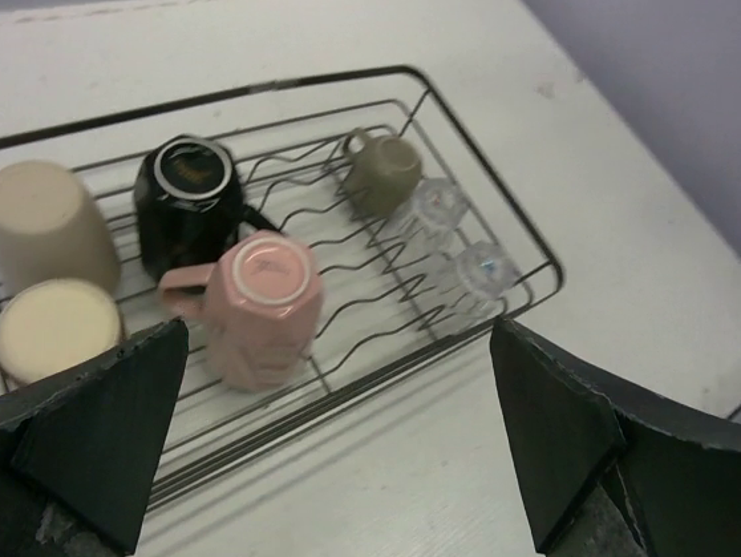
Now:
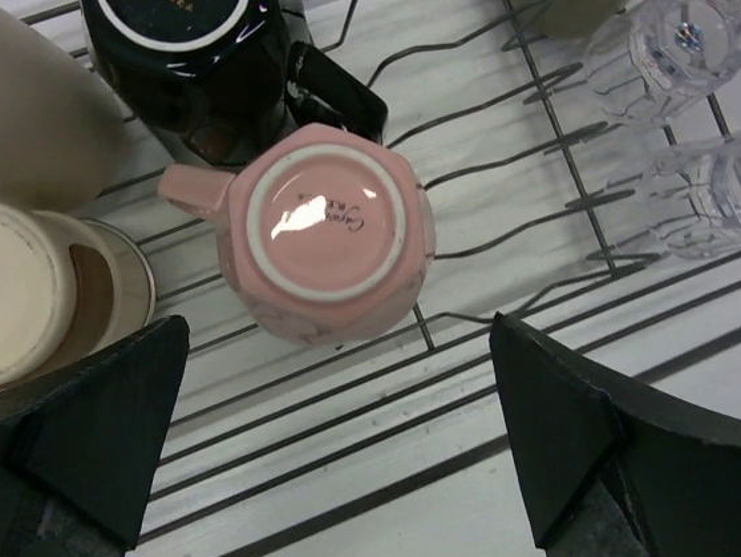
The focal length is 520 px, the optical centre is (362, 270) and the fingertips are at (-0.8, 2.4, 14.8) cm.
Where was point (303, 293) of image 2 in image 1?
[264, 301]
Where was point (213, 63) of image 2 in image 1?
[212, 204]
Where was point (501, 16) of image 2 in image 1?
[345, 197]
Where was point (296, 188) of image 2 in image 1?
[257, 257]
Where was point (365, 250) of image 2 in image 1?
[292, 282]
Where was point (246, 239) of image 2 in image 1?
[232, 279]
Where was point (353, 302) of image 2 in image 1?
[289, 304]
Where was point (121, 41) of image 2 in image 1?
[167, 196]
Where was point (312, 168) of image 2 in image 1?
[264, 248]
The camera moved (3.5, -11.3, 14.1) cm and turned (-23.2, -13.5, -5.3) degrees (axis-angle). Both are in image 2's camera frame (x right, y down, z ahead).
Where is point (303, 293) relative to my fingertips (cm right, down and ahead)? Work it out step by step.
Same point in image 1: (264, 301)
Lens distortion: small
Without the rotation = (264, 301) rotated by (23.2, 13.5, 5.3) degrees = (395, 79)
Disparity in y = 79 - 293 = -214 px
Pixels from centre = 79 - 270 = -191 px
Depth = (focal length * move down - pixels from centre * move ahead) / disparity = (520 * (-11.3) - (-191) * 14.1) / (-214) = (-5876 - (-2693.1)) / (-214) = -3182.9 / (-214) = 14.9 cm
Right of the camera = (x - centre x) * depth / focal length = (303 - 362) * 14.9 / 520 = -1.7 cm
Down from the camera = (y - centre y) * depth / focal length = (293 - 270) * 14.9 / 520 = 0.7 cm
From the fingertips = (right, down, depth) - fingertips = (-1.7, 0.7, 14.9) - (-0.8, 2.4, 14.8) = (-0.9, -1.7, 0.1) cm
Would the fingertips close on that exact spot? maybe
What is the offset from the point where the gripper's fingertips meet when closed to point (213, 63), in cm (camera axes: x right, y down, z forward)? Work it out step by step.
Same point in image 1: (212, 204)
Lens distortion: small
Without the rotation = (212, 204) rotated by (23.2, 13.5, 5.3) degrees = (345, -38)
Disparity in x = 345 - 213 = 132 px
Pixels from centre = 345 - 362 = -17 px
Depth = (focal length * move right - pixels from centre * move ahead) / disparity = (520 * 3.5 - (-17) * 14.1) / 132 = (1820 - (-239.7)) / 132 = 2059.7 / 132 = 15.6 cm
Right of the camera = (x - centre x) * depth / focal length = (213 - 362) * 15.6 / 520 = -4.5 cm
Down from the camera = (y - centre y) * depth / focal length = (63 - 270) * 15.6 / 520 = -6.2 cm
From the fingertips = (right, down, depth) - fingertips = (-4.5, -6.2, 15.6) - (-0.8, 2.4, 14.8) = (-3.7, -8.6, 0.8) cm
Would the fingertips close on that exact spot? no
